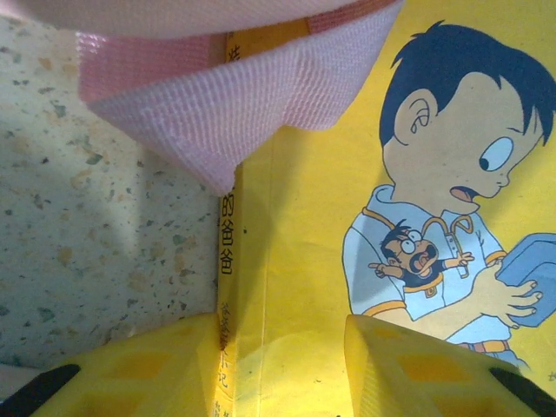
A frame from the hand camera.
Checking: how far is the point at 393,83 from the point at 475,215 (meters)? 0.057m
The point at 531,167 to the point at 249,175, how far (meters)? 0.103m
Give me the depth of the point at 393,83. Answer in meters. 0.104m
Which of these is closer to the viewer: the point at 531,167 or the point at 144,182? the point at 144,182
